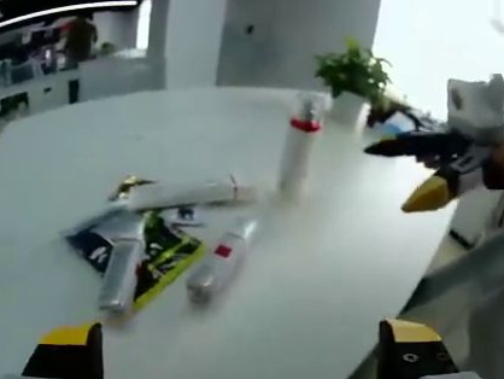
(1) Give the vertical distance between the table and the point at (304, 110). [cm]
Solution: It's 14.4cm up.
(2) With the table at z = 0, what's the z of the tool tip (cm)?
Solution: I'd estimate 10.1cm.
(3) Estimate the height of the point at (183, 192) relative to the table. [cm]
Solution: Its height is 1.9cm.
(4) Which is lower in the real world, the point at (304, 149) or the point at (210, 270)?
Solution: It's the point at (210, 270).
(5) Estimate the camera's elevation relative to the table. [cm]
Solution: It's 21.7cm up.
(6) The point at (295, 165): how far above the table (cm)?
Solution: Its height is 6.3cm.
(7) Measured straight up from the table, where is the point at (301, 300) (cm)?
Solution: Its height is 0.0cm.
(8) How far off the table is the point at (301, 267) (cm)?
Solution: Its height is 0.0cm.
